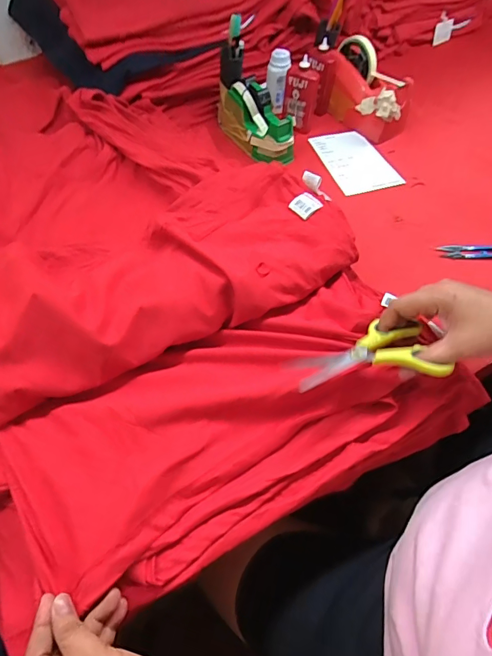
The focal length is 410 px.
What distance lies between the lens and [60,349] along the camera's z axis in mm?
408

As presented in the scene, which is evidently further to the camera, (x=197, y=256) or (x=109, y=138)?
(x=109, y=138)

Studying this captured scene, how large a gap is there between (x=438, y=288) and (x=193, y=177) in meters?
0.386

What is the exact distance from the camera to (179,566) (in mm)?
361

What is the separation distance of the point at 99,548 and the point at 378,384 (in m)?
0.316

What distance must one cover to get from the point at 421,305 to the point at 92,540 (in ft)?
1.271

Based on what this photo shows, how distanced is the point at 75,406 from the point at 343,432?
289 millimetres

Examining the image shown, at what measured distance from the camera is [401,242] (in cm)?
63.1

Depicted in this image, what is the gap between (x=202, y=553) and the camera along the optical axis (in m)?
0.367

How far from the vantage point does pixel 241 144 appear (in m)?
0.729

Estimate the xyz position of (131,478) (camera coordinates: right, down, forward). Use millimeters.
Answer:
(-110, 146, 386)

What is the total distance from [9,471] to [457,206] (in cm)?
74.6

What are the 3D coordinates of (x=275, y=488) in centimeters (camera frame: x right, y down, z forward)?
(2.9, 16.0, 40.1)

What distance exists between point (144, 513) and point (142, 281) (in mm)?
245

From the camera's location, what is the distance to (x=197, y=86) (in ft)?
2.438

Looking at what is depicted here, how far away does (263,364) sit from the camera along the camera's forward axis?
0.458m

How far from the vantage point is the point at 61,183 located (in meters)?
0.597

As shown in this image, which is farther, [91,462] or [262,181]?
[262,181]

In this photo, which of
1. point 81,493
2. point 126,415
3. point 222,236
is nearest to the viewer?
point 81,493

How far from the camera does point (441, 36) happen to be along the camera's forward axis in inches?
39.40

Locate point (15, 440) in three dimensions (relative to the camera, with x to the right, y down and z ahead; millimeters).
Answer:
(-232, 114, 400)

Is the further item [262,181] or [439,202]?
[439,202]

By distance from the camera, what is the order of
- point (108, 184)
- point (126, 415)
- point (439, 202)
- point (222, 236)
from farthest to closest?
point (439, 202), point (108, 184), point (222, 236), point (126, 415)
